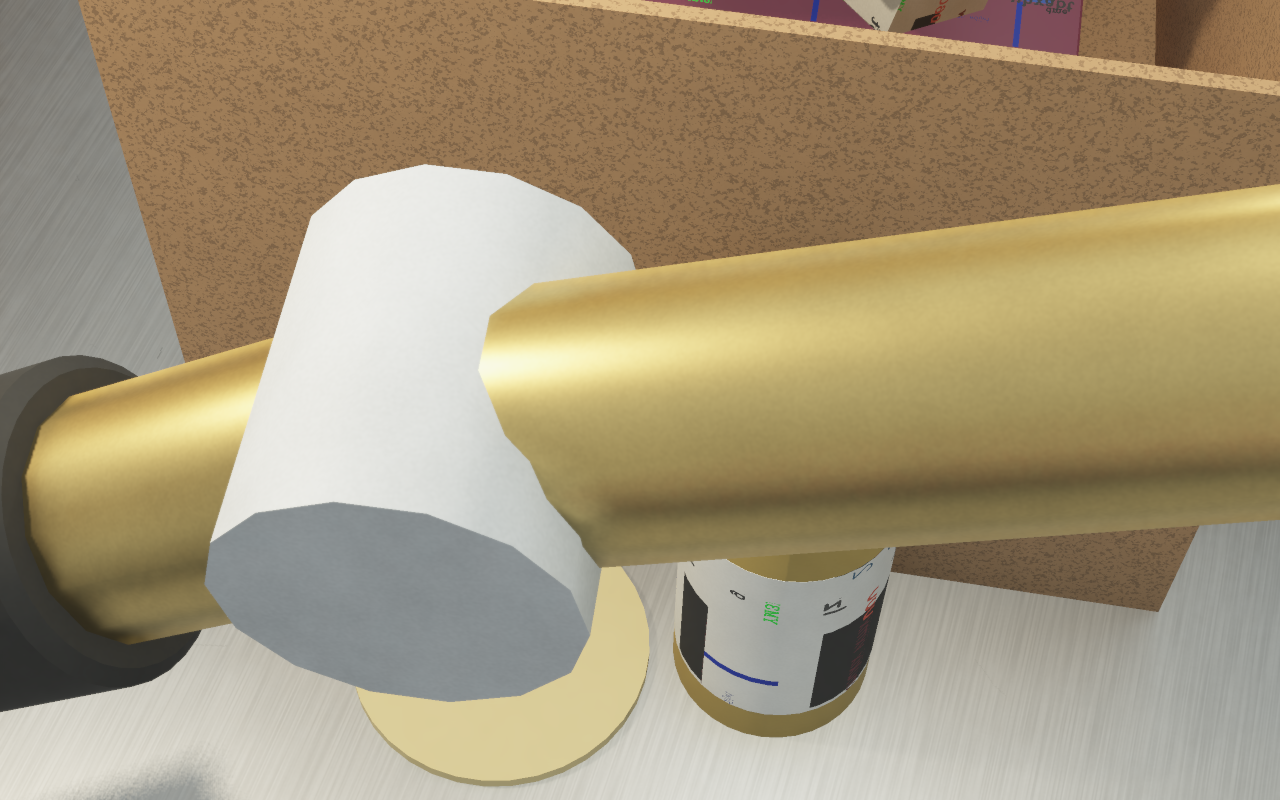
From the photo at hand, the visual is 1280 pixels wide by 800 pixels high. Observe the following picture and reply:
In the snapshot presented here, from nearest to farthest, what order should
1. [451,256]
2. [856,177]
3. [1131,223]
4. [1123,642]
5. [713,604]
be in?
[1131,223], [451,256], [856,177], [713,604], [1123,642]

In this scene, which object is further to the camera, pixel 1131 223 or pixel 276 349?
pixel 276 349

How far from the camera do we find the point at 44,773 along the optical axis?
22.02 inches

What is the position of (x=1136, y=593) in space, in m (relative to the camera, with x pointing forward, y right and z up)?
(0.590, 0.151, -0.059)

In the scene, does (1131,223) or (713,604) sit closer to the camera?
(1131,223)

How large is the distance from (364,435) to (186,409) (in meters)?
0.049

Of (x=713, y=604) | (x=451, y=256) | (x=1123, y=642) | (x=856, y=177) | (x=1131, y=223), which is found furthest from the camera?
(x=1123, y=642)

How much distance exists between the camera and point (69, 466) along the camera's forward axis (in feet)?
1.065

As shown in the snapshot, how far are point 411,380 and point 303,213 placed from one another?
23.2 cm

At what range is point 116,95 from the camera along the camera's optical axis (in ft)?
1.583

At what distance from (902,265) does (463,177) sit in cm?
7.8

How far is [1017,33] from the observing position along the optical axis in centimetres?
65.2

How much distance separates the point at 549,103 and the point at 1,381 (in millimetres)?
163

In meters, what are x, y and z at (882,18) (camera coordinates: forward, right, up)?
(0.606, 0.076, 0.120)

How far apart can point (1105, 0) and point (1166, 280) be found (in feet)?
1.733

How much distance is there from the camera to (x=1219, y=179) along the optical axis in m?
0.443

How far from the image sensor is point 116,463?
0.320 metres

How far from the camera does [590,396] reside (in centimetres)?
28.2

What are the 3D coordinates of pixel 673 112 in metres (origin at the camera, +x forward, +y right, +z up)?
(0.454, 0.008, 0.068)

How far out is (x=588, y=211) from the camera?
0.488 m

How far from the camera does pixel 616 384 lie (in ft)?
0.921

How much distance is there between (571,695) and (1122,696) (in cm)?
16.5

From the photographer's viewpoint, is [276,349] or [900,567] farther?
[900,567]
